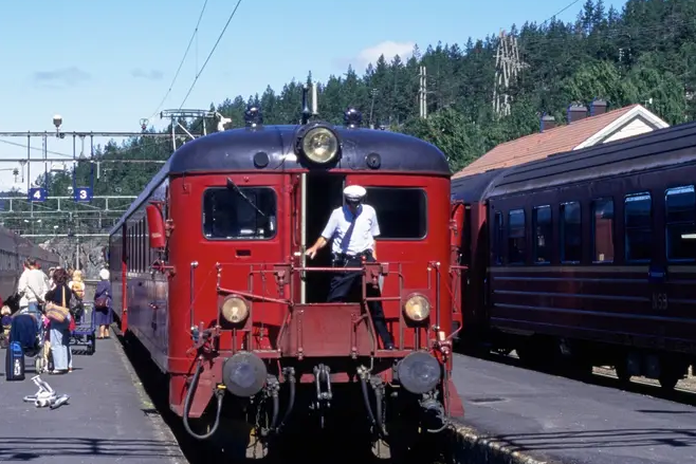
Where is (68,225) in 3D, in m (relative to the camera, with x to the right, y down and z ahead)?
(-16.99, -0.37, 77.11)

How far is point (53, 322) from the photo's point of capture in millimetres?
19492

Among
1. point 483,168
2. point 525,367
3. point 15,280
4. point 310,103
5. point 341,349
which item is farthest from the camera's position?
point 483,168

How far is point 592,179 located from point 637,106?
112 feet

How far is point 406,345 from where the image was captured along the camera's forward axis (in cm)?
1165

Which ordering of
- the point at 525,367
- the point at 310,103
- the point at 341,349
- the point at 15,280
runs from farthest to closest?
the point at 15,280 → the point at 525,367 → the point at 310,103 → the point at 341,349

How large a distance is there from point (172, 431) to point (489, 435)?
3886 millimetres

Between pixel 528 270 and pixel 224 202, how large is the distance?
956cm

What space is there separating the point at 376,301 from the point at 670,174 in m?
5.99

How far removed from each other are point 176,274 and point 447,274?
2576 millimetres

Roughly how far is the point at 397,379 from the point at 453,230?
185 cm

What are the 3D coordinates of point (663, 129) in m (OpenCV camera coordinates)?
(4.25, -1.39, 17.60)

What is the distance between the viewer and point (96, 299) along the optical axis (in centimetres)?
3164

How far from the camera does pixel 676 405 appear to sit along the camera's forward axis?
15224 millimetres

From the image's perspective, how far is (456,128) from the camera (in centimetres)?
7544

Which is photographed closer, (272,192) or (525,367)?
(272,192)

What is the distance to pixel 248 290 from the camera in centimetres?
1182

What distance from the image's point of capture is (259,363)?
10.9 metres

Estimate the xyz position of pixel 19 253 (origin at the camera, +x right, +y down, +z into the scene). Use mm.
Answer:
(-11077, 728, 42738)

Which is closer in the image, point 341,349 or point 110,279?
point 341,349

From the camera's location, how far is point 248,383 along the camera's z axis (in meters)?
10.8

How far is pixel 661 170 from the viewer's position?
16192 millimetres

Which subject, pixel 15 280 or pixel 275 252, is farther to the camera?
pixel 15 280
